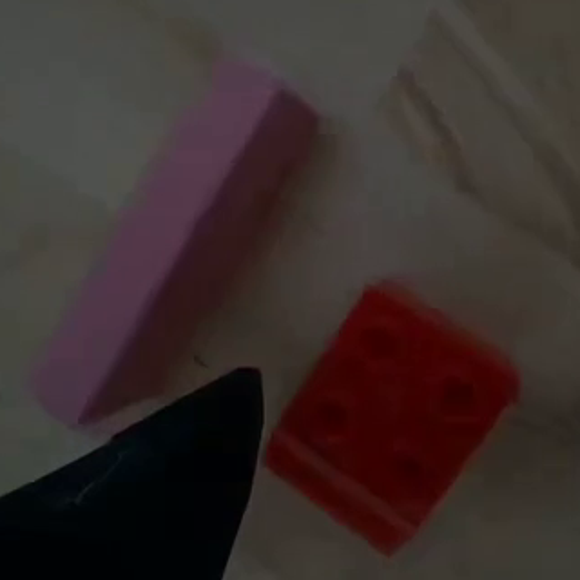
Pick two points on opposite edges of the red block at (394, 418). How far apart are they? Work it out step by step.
Physical span ≈ 3.3 cm
Endpoints: (317, 362), (462, 468)
Apparent span = √((462 - 317)² + (468 - 362)²) = 180 px
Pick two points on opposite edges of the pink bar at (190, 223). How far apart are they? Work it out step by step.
Physical span ≈ 7.5 cm
Endpoints: (61, 417), (282, 86)
Apparent span = √((282 - 61)² + (417 - 86)²) = 398 px
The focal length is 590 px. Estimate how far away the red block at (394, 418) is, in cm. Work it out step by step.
Distance from the camera = focal length · physical span / apparent span = 590 · 3.3 / 180 = 10.8 cm
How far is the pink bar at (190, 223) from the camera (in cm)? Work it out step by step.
Distance from the camera = focal length · physical span / apparent span = 590 · 7.5 / 398 = 11.1 cm
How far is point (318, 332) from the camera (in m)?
0.128
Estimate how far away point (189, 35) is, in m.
0.131
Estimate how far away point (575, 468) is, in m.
0.118
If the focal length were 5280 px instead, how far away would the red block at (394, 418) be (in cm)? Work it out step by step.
Distance from the camera = focal length · physical span / apparent span = 5280 · 3.3 / 180 = 96.8 cm
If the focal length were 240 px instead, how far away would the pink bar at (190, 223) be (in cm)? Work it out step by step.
Distance from the camera = focal length · physical span / apparent span = 240 · 7.5 / 398 = 4.5 cm
